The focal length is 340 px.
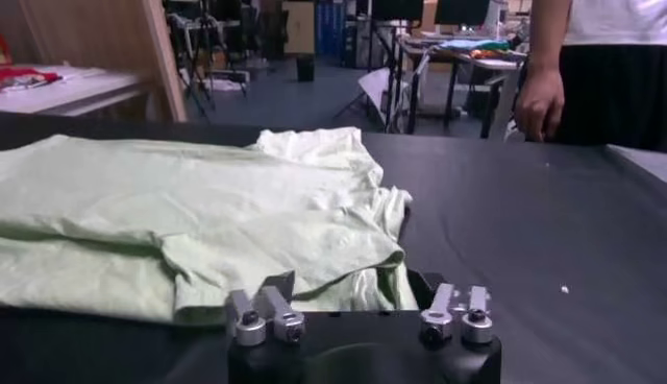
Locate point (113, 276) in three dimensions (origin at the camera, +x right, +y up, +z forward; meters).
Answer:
(-0.178, -0.062, 0.272)

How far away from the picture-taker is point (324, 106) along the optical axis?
3865 millimetres

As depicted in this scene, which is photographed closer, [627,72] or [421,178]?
[421,178]

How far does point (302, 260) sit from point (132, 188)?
0.252 metres

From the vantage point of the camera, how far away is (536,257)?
31.2cm

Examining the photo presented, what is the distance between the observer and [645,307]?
261 millimetres

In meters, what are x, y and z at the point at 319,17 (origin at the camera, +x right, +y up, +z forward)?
(-0.348, 3.798, 7.202)

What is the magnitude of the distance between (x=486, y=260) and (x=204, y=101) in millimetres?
4232

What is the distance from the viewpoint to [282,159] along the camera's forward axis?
48.3 cm

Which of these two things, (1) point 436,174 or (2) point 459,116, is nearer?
(1) point 436,174

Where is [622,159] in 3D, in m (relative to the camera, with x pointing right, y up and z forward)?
(0.426, 0.057, 0.505)

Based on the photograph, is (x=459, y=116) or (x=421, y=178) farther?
(x=459, y=116)

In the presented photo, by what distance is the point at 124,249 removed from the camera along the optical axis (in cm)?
29.8

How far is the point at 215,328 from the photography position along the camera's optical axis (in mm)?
249

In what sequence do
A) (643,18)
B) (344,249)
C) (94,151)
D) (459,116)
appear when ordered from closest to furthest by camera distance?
1. (344,249)
2. (94,151)
3. (643,18)
4. (459,116)

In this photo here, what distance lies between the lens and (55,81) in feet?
3.209

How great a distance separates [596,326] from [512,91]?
1457 mm

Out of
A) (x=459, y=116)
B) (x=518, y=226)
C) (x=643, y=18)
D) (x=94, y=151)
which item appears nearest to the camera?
(x=518, y=226)

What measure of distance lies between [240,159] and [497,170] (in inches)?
14.01

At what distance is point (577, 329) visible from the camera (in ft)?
0.798

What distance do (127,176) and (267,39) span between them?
23.026ft

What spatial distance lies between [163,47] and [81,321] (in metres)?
1.045

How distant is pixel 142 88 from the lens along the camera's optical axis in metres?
1.148
